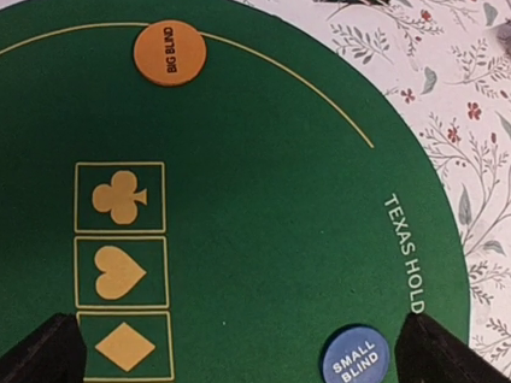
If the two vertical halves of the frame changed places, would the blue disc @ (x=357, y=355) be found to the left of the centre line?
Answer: yes
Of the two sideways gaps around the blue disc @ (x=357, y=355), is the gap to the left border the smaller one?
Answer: no
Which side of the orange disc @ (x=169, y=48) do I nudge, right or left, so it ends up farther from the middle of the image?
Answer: right
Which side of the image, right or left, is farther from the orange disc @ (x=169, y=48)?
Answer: right
